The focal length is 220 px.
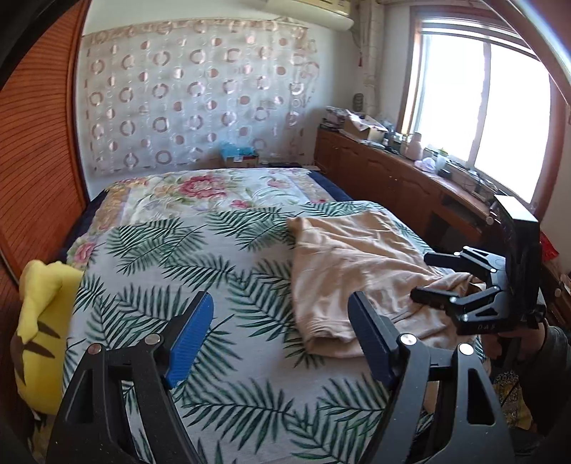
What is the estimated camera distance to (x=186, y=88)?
4.730ft

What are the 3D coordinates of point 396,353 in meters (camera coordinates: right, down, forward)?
(0.043, 0.042, 0.066)

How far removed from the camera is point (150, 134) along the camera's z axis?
154.9cm

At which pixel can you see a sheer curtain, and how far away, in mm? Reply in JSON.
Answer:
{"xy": [193, 96], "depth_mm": 1514}

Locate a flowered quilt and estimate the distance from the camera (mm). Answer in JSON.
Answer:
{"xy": [200, 189], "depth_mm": 1127}

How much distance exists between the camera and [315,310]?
253mm

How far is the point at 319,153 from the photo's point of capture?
218.5cm

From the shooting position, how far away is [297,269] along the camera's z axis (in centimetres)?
31.0

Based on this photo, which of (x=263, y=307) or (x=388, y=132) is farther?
(x=388, y=132)

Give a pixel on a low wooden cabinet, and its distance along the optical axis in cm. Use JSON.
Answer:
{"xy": [385, 171], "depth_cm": 145.9}

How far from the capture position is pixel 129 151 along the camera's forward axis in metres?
1.53

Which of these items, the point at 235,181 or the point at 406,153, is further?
the point at 406,153

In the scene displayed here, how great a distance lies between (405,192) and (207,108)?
5.774ft

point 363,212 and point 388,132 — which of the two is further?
point 388,132

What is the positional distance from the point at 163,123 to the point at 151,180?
80.5 cm

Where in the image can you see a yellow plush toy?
(39,321)

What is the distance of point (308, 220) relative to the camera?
0.43 meters

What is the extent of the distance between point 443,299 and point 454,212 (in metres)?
1.21

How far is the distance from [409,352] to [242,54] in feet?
7.19

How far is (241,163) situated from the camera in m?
1.82

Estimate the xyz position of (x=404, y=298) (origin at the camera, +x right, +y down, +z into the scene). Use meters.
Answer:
(0.174, 0.082, 0.267)
